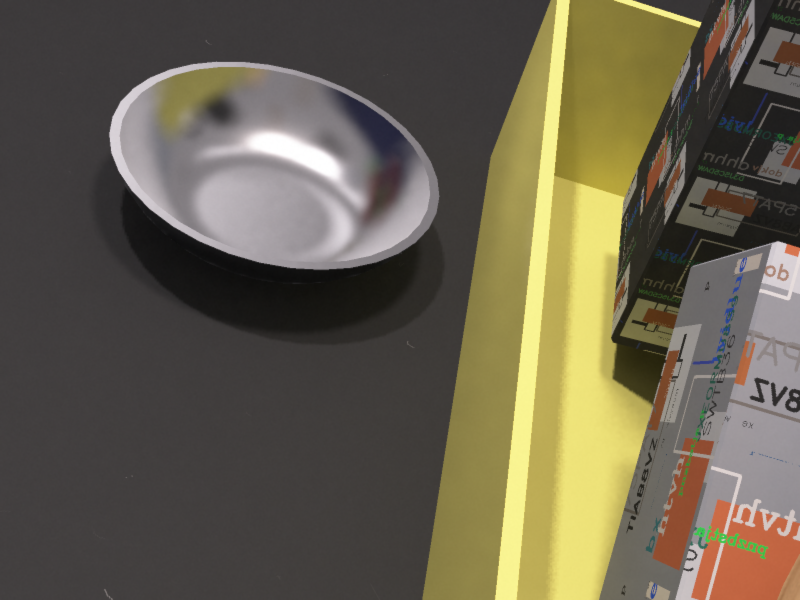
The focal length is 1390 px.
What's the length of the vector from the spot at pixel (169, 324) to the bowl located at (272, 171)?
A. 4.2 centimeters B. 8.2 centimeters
B
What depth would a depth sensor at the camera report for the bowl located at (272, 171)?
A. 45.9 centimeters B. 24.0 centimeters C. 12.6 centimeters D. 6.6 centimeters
A
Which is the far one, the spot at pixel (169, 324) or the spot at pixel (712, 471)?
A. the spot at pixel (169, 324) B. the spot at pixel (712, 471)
A
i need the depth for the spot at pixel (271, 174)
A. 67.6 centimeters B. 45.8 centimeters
B
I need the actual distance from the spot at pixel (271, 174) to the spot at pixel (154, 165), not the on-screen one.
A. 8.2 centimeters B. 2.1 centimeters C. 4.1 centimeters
C
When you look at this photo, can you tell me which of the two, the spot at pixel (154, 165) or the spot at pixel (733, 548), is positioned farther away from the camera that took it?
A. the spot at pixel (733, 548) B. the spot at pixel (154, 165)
B
